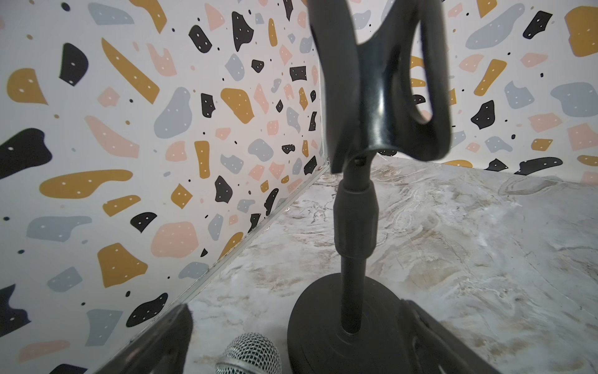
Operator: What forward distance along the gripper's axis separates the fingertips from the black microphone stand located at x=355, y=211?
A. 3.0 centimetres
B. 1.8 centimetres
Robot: A.
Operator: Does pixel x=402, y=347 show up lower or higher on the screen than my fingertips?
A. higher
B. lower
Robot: B.
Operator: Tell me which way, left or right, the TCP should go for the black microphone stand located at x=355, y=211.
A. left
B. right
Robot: B.
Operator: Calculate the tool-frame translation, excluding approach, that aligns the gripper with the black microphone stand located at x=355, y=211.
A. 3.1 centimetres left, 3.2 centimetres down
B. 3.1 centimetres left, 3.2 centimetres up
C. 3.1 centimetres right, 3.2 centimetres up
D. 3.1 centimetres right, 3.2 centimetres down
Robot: C.
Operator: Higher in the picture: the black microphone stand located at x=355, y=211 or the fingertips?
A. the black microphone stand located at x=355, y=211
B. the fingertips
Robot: A.
